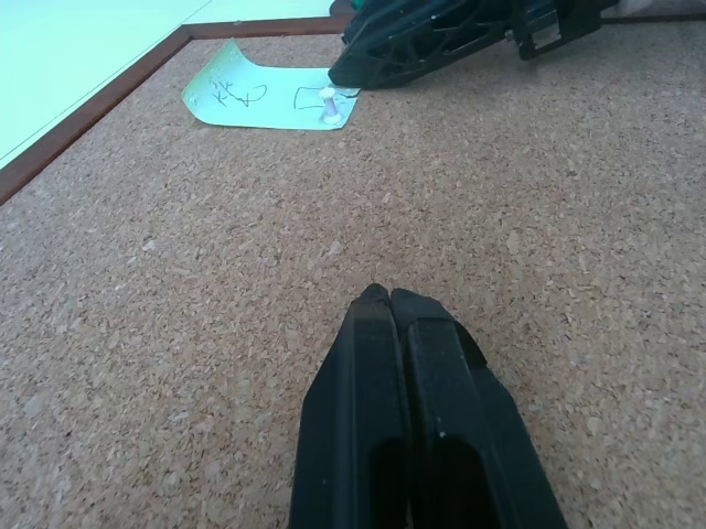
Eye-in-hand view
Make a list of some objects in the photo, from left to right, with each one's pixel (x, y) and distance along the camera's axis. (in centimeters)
1. cork board: [174, 287], 12.4 cm
2. green paper note: [231, 89], 19.6 cm
3. white push pin: [331, 116], 17.2 cm

